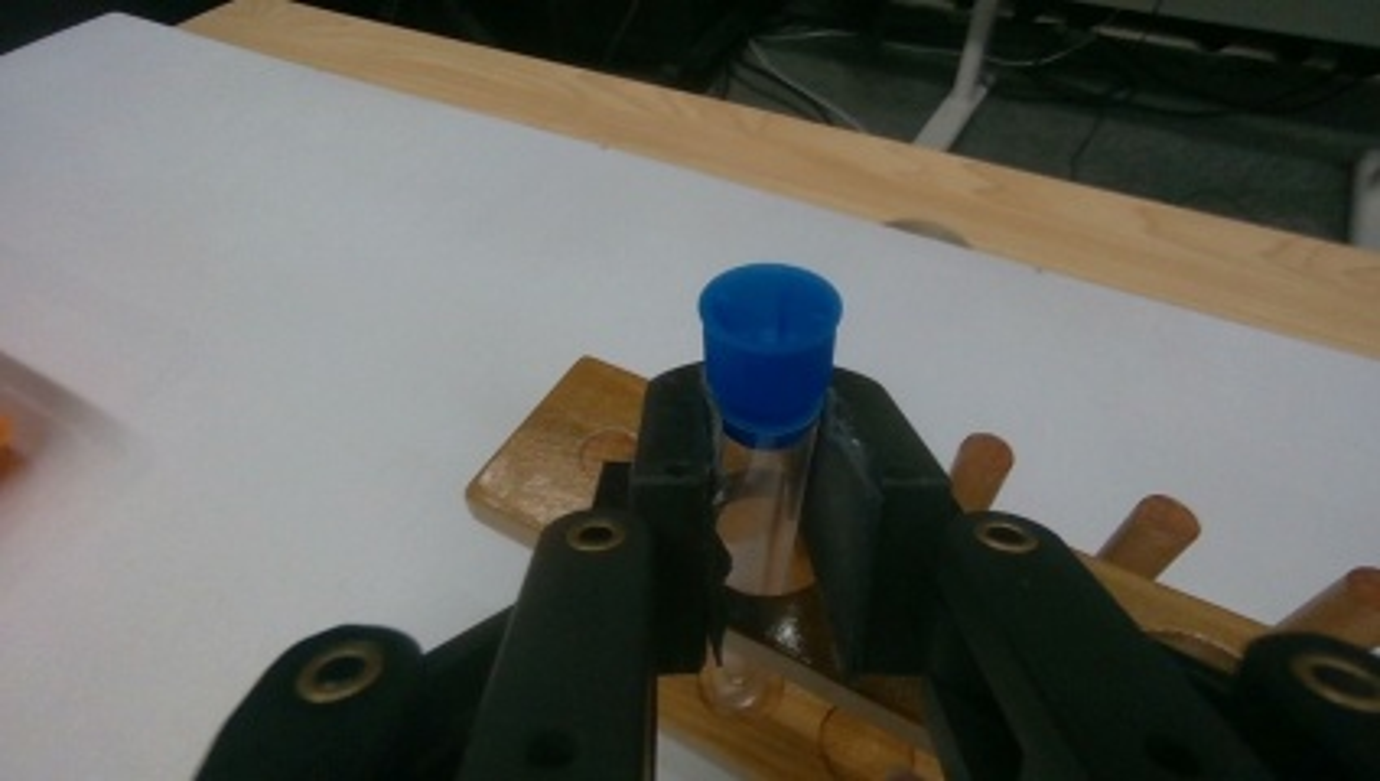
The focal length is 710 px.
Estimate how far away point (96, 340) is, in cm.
26.7
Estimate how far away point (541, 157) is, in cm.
33.6
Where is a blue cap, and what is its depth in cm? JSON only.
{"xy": [769, 304], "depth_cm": 7.8}
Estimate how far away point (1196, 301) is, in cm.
28.3
